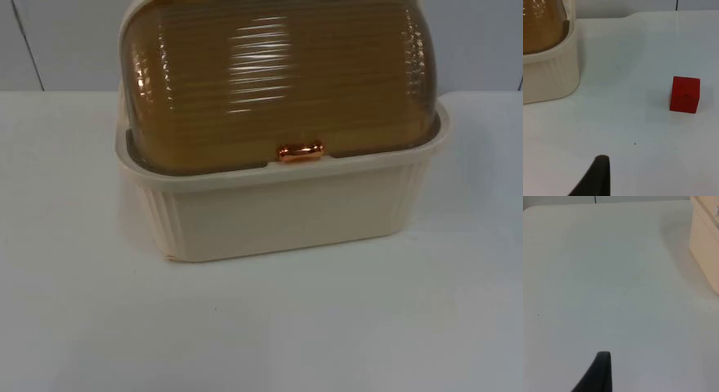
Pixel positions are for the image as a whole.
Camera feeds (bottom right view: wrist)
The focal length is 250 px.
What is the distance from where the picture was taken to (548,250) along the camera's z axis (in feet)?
1.988

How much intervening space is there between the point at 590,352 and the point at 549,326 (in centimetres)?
9.5

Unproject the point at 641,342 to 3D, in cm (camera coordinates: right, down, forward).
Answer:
(3.4, 8.1, 41.9)

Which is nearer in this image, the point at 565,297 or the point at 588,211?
the point at 565,297

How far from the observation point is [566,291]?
50.8 cm

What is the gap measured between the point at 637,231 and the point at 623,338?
326 millimetres

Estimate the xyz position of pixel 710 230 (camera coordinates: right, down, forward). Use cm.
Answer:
(16.1, -11.4, 45.8)

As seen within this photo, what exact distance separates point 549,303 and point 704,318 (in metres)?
0.291

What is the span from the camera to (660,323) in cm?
44.6

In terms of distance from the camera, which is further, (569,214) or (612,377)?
(569,214)

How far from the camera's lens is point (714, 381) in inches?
14.58

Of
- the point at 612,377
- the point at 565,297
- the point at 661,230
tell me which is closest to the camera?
the point at 612,377

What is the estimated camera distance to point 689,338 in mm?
422

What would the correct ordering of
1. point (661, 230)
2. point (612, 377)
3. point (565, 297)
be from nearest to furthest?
point (612, 377) < point (565, 297) < point (661, 230)

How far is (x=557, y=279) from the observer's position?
533 mm

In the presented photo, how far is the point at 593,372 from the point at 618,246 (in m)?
0.531

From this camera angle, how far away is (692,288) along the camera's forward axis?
19.79 inches

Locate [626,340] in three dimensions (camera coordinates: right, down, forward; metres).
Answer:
(0.009, 0.079, 0.422)

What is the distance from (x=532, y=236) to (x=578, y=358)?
38.4cm

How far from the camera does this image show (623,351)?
407 millimetres

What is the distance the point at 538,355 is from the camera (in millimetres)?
408

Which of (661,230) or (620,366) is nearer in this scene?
(620,366)

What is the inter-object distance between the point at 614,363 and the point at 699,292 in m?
0.224
